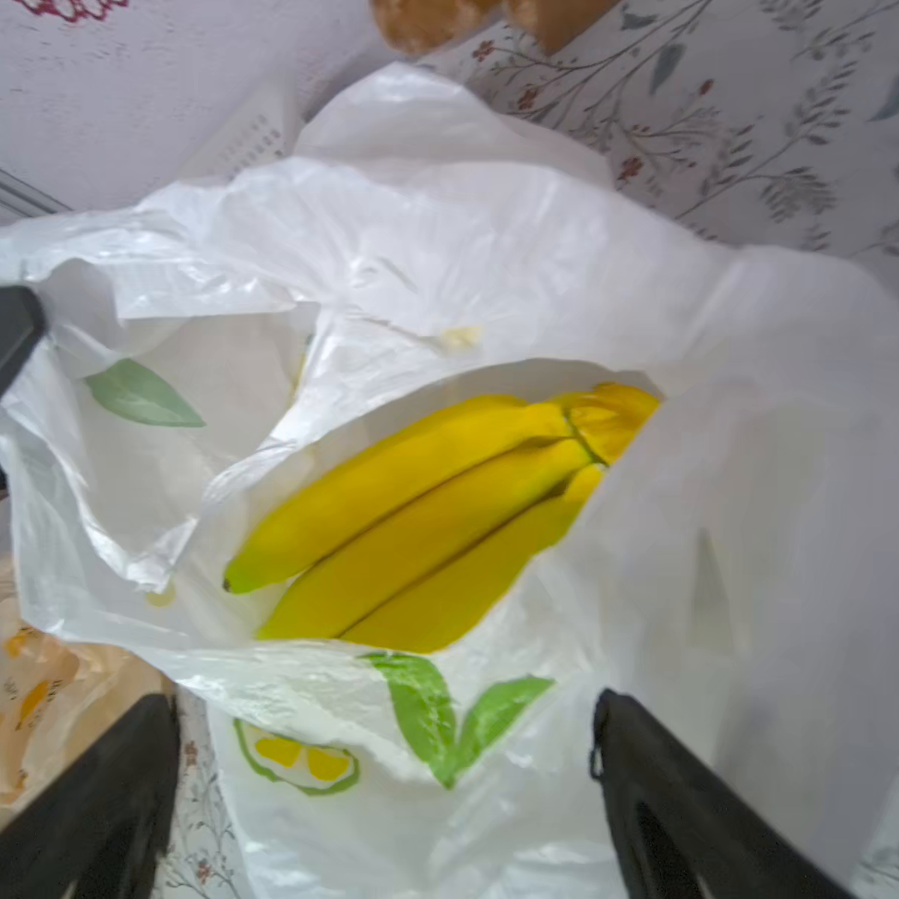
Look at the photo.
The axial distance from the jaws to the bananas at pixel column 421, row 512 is 116 millimeters.
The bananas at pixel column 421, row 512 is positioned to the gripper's right.
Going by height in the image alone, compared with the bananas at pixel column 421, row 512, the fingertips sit lower.
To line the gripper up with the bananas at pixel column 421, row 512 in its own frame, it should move 13 millimeters to the right and 34 millimeters down.
